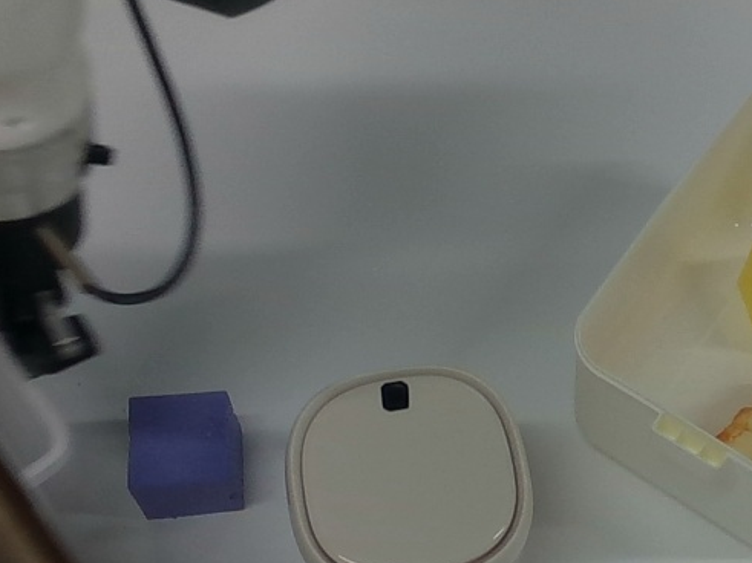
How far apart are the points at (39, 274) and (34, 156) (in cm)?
9.4
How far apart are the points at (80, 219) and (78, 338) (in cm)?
6.5
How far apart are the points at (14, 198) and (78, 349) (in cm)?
11.3
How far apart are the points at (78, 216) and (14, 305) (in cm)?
6.9
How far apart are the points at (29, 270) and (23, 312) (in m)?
0.039
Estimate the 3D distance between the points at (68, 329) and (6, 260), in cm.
5.6
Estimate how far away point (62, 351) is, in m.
0.687
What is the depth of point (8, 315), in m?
0.707
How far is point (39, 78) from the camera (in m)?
0.551
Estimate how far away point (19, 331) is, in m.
0.725
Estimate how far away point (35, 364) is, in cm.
71.7
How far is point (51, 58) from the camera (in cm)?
54.7
